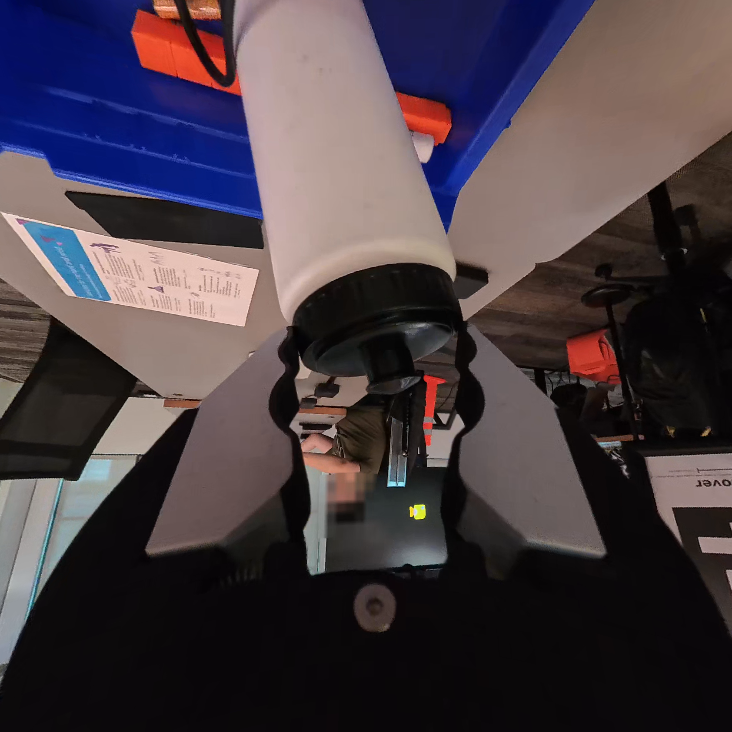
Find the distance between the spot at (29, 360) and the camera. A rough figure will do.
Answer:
320 centimeters.
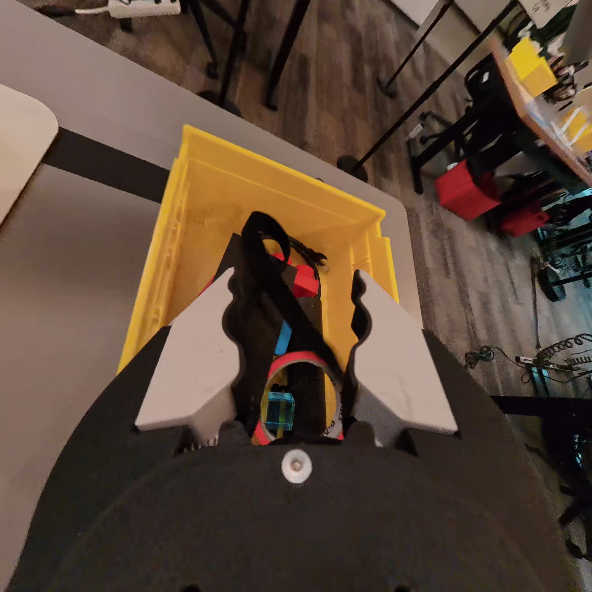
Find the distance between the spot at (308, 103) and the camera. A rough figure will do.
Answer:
167 centimeters.
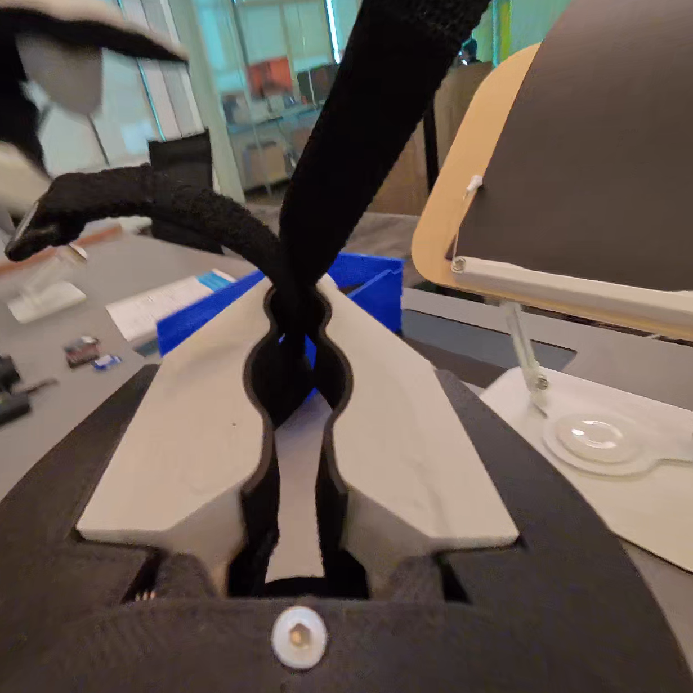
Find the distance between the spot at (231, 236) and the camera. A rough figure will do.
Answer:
9 centimeters.
